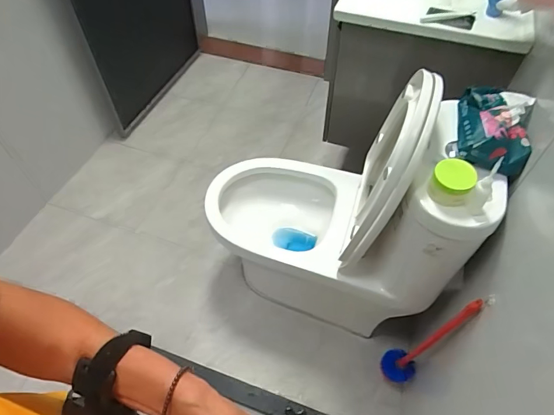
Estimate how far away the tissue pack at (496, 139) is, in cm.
80.2
